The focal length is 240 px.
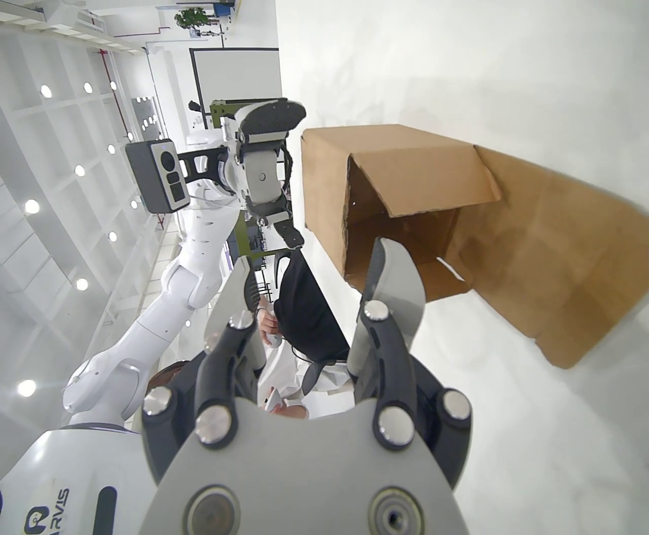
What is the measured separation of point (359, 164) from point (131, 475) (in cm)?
50.8

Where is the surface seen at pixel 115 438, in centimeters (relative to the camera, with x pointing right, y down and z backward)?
(-32.5, 29.9, -34.7)

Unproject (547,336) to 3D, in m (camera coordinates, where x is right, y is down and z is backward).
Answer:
(0.117, 0.043, -0.114)

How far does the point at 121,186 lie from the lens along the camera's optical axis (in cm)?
507.9

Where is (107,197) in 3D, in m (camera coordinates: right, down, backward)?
(-4.252, -1.103, -4.645)

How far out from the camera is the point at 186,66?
441.4 centimetres

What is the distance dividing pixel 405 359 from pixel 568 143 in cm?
11.1

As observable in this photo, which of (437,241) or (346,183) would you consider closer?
(346,183)

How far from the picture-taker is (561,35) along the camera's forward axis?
82mm

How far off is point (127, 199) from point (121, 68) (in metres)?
2.673

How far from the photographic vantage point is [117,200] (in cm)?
492.7

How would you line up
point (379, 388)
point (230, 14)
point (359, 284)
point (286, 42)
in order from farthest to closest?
1. point (230, 14)
2. point (286, 42)
3. point (359, 284)
4. point (379, 388)

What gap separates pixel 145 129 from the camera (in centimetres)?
519.3

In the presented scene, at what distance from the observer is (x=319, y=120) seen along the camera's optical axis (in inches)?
13.59

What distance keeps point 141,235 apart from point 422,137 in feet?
22.697

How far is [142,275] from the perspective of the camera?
5356mm

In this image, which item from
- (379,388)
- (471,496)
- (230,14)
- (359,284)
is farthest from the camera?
(230,14)

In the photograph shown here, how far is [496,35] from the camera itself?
4.18 inches

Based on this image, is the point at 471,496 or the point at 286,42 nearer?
the point at 471,496

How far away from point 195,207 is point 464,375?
417mm

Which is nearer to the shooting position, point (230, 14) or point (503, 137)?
point (503, 137)

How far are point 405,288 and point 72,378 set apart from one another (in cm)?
66.5

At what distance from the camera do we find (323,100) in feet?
1.038
